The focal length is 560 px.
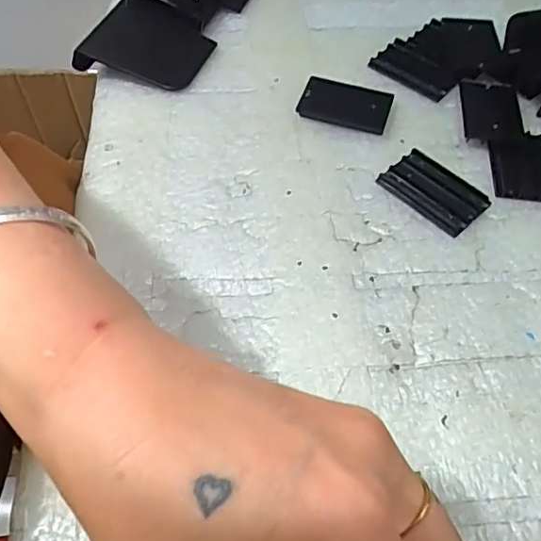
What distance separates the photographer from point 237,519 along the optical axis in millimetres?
123

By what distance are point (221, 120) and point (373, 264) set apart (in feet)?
0.434

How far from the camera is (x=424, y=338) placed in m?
0.267

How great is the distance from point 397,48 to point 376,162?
109 millimetres

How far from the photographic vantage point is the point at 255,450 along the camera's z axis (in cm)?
13.0

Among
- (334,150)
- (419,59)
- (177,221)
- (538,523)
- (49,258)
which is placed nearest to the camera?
(49,258)

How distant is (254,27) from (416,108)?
132mm

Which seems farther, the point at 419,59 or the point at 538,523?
the point at 419,59

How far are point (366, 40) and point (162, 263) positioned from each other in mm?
225

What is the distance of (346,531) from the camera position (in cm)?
12.3

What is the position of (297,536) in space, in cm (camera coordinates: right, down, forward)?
(0.6, 5.8, 12.3)

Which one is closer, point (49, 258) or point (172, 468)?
point (172, 468)

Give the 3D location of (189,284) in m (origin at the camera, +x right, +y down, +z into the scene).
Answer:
(-0.040, 0.007, 0.281)

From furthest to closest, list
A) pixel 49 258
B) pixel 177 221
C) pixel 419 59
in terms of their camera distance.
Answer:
1. pixel 419 59
2. pixel 177 221
3. pixel 49 258

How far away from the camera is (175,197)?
31.1 cm

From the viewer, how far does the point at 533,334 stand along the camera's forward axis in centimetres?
26.9

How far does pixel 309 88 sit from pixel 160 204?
0.421 feet

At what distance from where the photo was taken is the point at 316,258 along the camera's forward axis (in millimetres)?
290

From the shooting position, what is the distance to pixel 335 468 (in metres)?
0.130

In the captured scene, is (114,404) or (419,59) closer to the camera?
(114,404)

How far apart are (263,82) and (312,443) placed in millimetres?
289

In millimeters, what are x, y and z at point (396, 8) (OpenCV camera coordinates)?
(91, -191, 408)

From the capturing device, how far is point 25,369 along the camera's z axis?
13.6 centimetres
